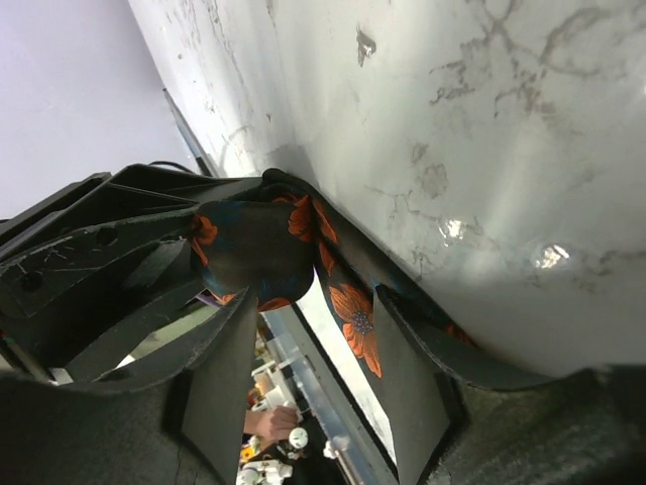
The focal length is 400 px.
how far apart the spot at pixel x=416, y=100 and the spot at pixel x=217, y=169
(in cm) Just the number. 43.7
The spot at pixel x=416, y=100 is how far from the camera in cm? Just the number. 8.3
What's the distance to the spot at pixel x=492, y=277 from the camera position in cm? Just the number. 8.6
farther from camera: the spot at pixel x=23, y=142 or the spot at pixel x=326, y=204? spot at pixel x=23, y=142
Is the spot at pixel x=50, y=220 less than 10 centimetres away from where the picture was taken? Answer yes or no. no
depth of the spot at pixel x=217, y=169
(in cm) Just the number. 48.9
